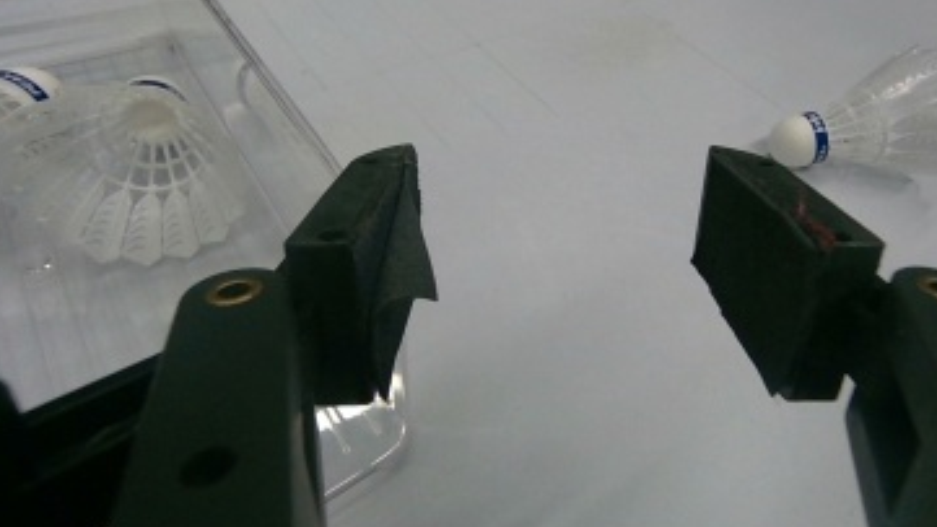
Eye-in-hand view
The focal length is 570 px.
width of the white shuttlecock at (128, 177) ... 8.4 cm
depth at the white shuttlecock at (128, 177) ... 20.7 cm
